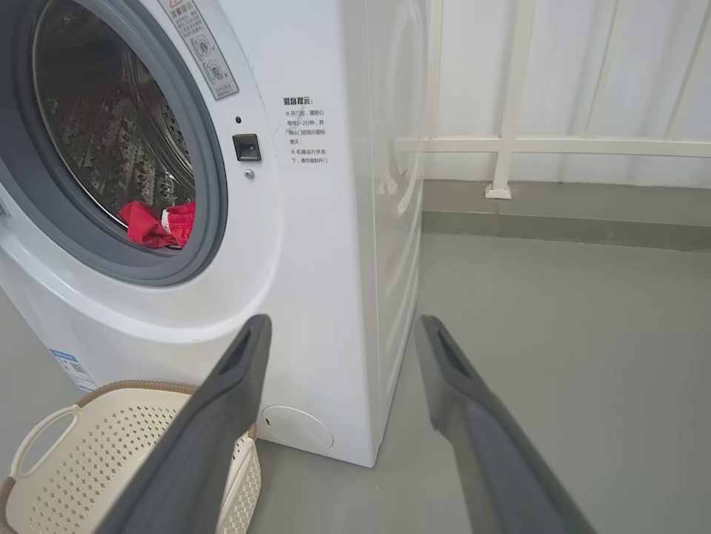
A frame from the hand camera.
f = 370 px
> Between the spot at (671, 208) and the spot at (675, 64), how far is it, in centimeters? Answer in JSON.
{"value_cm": 33.8}
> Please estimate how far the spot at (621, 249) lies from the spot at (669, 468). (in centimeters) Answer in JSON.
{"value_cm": 58.9}
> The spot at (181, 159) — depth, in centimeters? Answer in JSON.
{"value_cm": 65.0}
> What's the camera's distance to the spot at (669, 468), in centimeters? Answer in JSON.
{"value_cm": 47.8}
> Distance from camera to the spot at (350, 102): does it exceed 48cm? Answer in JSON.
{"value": false}
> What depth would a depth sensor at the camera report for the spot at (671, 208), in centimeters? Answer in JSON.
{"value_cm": 93.0}
